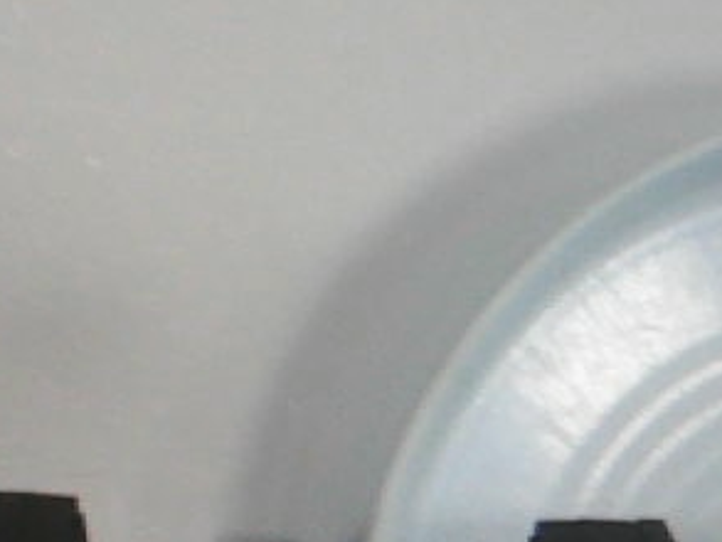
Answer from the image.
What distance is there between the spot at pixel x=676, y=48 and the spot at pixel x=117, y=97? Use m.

0.096 meters

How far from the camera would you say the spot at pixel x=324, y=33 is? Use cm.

19.7 centimeters

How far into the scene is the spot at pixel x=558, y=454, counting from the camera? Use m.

0.214 meters

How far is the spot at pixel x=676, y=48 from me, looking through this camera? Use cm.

21.2 centimeters

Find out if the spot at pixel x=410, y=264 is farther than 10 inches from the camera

no

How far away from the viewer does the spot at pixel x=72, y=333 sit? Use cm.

19.2 centimeters

